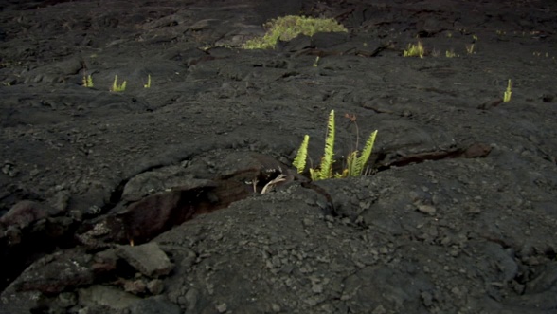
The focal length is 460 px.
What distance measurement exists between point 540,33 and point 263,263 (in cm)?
1377

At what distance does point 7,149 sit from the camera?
13.2 ft

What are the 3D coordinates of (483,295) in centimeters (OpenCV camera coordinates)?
(128, 87, 286)

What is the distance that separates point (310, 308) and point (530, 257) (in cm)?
177

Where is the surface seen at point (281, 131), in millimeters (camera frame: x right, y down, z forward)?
(38, -290, 5193)

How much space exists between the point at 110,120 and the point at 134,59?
5.24 meters

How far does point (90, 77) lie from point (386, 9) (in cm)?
1151

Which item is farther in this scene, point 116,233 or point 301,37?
point 301,37

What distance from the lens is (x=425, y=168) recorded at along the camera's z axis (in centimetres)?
444

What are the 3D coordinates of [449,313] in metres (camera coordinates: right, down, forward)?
(1.01, 0.92, 2.71)

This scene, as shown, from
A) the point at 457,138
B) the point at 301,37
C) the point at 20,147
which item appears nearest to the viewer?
the point at 20,147

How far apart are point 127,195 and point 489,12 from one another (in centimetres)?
1603

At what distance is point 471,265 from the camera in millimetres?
3131

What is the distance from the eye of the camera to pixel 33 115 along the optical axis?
516 centimetres

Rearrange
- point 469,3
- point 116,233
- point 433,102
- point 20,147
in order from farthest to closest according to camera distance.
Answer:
point 469,3 > point 433,102 > point 20,147 > point 116,233

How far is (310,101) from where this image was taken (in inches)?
265

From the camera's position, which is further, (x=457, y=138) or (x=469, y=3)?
(x=469, y=3)

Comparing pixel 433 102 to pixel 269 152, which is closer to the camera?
pixel 269 152

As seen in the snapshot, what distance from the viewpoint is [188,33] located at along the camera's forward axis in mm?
13699

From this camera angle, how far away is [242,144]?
4.70 meters

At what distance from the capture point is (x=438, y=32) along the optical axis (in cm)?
1337

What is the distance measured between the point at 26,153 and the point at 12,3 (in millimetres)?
17112

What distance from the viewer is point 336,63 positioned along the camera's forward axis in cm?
961
